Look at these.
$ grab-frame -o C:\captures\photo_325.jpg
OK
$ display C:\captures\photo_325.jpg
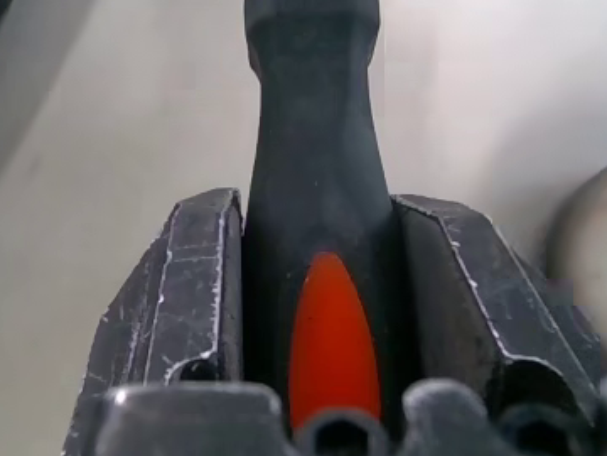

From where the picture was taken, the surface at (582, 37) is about 13.4 cm away.
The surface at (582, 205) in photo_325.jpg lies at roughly 12.1 cm from the camera.
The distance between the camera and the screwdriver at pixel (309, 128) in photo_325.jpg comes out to 9.0 cm.
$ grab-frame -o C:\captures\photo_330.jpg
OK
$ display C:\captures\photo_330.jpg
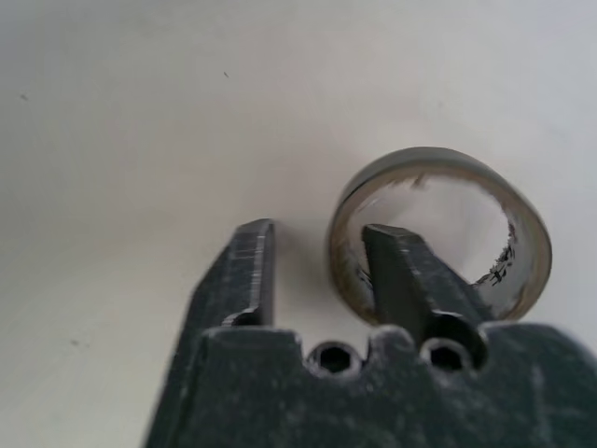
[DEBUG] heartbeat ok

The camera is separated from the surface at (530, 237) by 9.1 cm.
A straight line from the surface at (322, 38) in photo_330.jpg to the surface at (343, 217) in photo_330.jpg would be 6.0 cm long.
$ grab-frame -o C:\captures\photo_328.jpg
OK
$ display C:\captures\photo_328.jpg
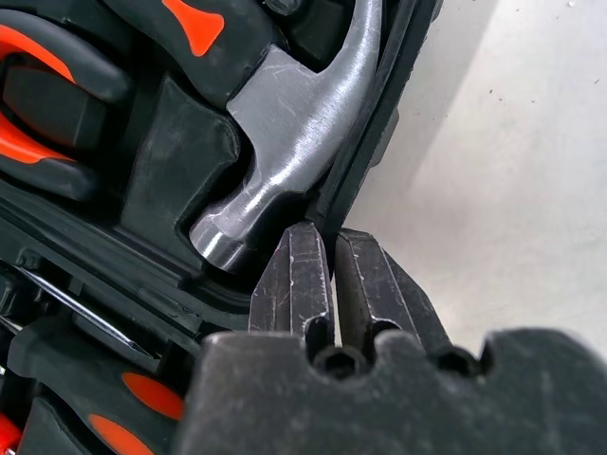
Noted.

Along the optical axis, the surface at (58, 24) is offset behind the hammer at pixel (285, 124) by 2.7 cm.
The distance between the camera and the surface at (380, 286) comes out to 6.4 cm.
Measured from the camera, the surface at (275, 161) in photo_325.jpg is 9.0 cm away.
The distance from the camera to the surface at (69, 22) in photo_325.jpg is 13.1 cm.
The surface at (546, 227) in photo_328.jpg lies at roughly 10.4 cm from the camera.
